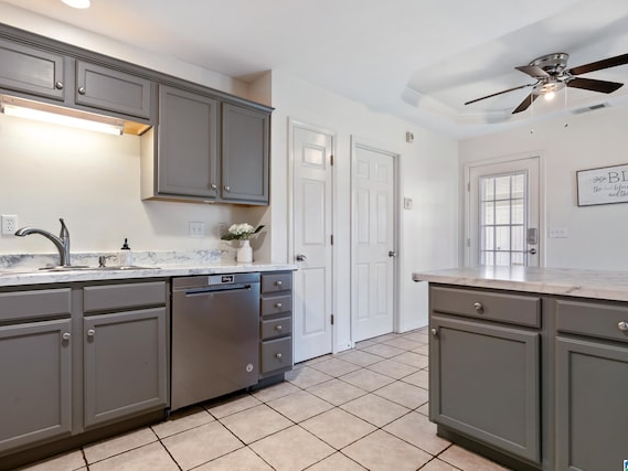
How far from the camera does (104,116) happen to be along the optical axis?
2.13m

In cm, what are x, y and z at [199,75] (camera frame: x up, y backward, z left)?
(129, -280, 93)

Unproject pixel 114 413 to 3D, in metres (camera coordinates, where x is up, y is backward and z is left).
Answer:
(-0.95, -1.83, 1.07)

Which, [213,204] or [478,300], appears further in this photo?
[213,204]

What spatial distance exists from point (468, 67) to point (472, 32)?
34.6 inches

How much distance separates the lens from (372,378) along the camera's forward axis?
2765 millimetres

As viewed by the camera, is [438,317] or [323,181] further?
[323,181]

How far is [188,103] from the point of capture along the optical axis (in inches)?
96.1

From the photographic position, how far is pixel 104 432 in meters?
1.85

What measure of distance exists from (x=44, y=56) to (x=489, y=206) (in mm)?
4903

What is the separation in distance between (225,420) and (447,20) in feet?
9.43

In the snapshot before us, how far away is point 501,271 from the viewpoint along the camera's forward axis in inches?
81.0

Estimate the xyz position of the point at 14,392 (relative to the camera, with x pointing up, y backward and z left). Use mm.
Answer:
(-721, -1556, 1377)

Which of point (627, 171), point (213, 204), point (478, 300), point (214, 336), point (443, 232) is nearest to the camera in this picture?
point (478, 300)

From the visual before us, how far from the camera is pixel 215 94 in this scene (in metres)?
2.57

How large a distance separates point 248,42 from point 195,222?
4.57 ft

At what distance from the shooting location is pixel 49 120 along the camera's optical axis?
2.12 m

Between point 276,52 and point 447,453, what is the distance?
110 inches

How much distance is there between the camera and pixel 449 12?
2236 mm

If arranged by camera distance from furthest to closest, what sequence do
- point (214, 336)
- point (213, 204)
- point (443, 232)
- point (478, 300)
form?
point (443, 232) → point (213, 204) → point (214, 336) → point (478, 300)

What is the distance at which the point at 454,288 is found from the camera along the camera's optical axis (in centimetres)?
183

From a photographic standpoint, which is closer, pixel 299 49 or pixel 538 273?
pixel 538 273

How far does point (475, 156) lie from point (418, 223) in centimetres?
141
